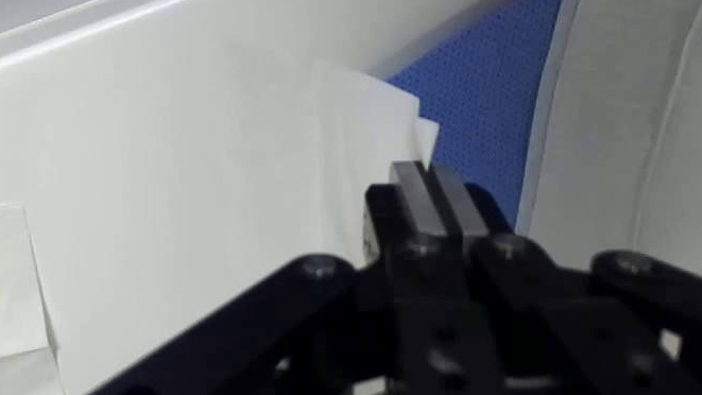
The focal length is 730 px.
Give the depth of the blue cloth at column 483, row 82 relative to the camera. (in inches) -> 13.6 in
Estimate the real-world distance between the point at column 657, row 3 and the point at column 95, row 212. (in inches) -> 10.9 in
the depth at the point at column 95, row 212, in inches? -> 12.6 in
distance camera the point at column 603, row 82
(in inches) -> 14.3 in
